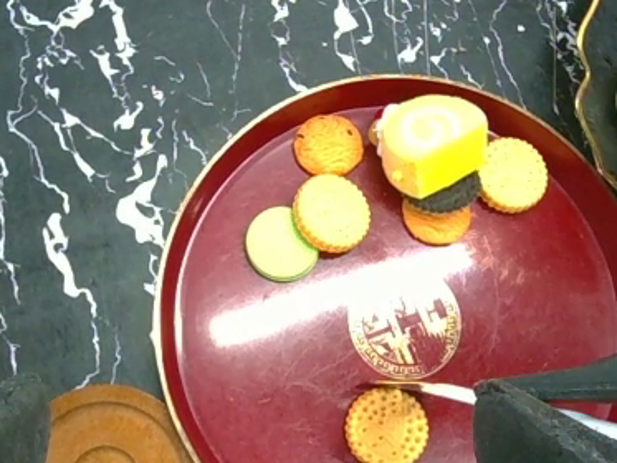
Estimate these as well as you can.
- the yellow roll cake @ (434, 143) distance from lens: 16 inches.
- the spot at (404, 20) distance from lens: 20 inches.
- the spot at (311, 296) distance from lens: 17 inches.
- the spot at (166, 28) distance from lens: 18 inches.
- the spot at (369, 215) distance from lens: 18 inches.
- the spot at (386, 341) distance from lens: 17 inches.
